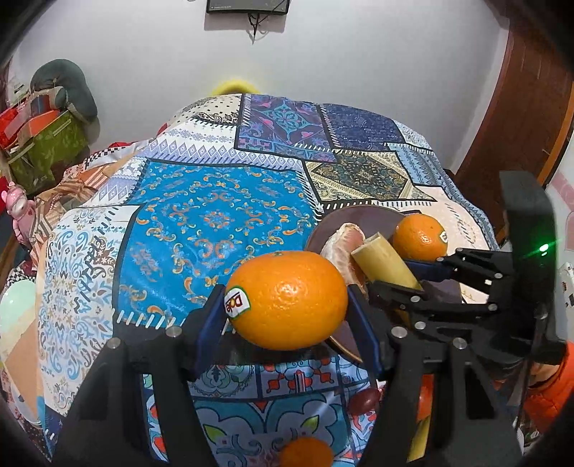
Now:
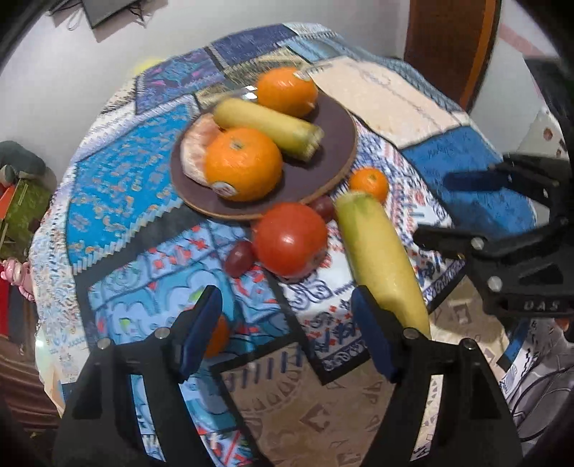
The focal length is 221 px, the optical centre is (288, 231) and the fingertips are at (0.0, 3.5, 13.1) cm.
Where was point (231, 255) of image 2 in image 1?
[361, 399]
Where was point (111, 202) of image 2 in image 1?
[200, 262]
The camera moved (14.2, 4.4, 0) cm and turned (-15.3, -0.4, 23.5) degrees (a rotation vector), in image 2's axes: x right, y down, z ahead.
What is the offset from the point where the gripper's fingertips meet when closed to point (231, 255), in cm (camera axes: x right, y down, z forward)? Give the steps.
In image 1: (361, 399)
Lens distortion: too large to triangulate
Estimated depth ≈ 15.3 cm
Right of the camera = (x - centre x) * depth / focal length = (231 - 288) * 15.3 / 221 = -3.9 cm
Down from the camera = (y - centre y) * depth / focal length = (255 - 231) * 15.3 / 221 = 1.7 cm
Offset = (right, down, depth) - fingertips = (-3.9, 1.7, 15.3) - (0.0, 3.5, 13.1) = (-3.9, -1.8, 2.2) cm
Between the fingers? no
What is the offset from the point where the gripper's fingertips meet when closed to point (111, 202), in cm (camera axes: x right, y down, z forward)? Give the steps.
In image 1: (200, 262)
Lens distortion: too large to triangulate
Estimated depth ≈ 20.3 cm
Right of the camera ≈ -21.4 cm
Down from the camera ≈ -3.5 cm
Offset = (right, down, depth) - fingertips = (-21.4, -3.5, 20.3) - (0.0, 3.5, 13.1) = (-21.4, -7.0, 7.2) cm
Between the fingers? no
